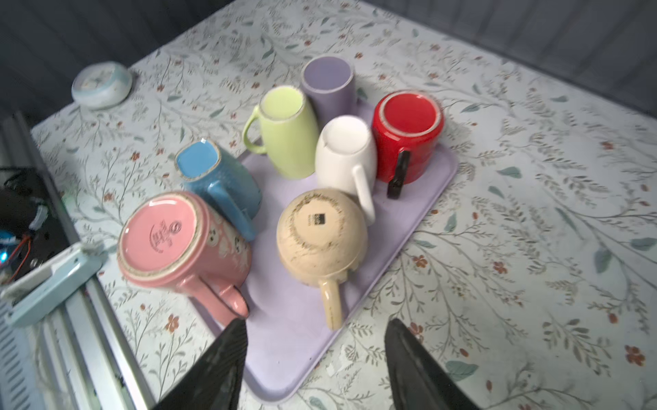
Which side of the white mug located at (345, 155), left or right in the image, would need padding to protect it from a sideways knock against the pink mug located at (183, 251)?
Left.

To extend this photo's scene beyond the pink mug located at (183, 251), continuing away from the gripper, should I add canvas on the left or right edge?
Left.

